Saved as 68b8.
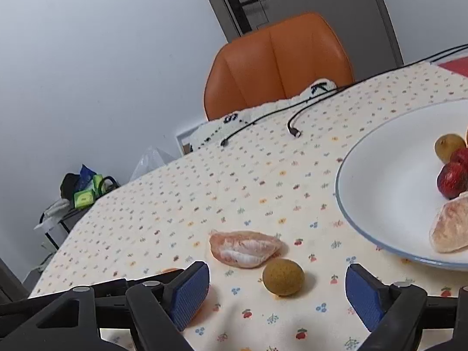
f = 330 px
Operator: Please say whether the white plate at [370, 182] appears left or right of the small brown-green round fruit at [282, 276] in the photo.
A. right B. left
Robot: A
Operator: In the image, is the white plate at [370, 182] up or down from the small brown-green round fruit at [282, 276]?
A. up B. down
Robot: A
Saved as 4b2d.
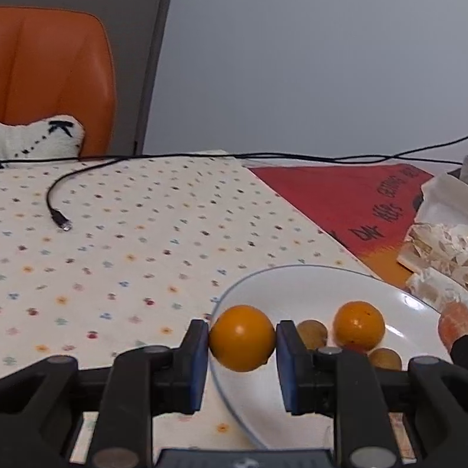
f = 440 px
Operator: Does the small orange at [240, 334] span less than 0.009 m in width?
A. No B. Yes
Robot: A
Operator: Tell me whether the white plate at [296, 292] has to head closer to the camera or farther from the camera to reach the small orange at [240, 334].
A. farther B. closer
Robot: B
